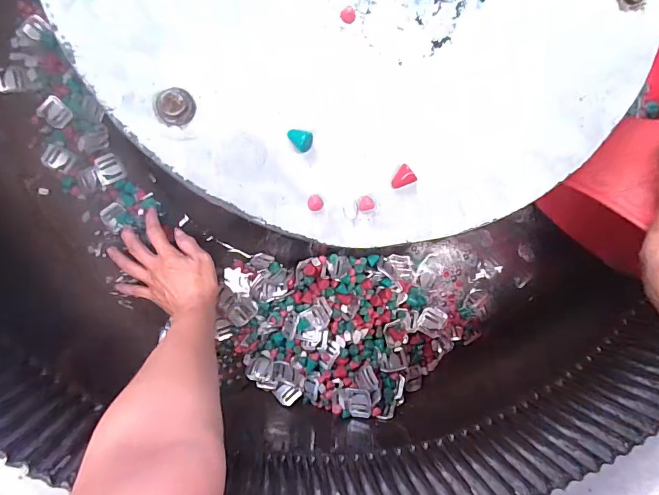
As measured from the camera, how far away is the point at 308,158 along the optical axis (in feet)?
0.900

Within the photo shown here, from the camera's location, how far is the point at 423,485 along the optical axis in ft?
1.169

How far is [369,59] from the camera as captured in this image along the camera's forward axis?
28.0 centimetres

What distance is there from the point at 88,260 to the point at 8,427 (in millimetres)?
260

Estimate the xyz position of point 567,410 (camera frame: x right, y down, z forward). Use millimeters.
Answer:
(234, 160, 401)

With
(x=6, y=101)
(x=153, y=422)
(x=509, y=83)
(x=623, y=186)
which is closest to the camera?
(x=153, y=422)

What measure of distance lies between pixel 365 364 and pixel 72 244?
15.23 inches

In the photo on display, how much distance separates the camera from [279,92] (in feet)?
0.890

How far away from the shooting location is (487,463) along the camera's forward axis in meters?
0.371

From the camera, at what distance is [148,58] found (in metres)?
0.261

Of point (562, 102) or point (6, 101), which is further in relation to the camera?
point (6, 101)

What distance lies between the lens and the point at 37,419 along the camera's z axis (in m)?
0.308

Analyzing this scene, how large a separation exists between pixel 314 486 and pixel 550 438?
0.221 m

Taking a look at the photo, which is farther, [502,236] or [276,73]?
[502,236]

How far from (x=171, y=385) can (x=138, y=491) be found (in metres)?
0.098

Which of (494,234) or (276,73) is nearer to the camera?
(276,73)

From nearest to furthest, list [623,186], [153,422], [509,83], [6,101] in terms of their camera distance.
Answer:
[153,422] < [509,83] < [623,186] < [6,101]

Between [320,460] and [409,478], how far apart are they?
0.285 feet

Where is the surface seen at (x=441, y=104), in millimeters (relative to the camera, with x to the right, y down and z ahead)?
(79, -100, 288)

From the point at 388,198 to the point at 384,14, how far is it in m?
0.126

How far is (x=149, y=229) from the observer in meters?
0.495

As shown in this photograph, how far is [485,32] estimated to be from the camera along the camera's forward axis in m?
0.292

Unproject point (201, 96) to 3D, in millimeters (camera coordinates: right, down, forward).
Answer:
(-83, -98, 265)
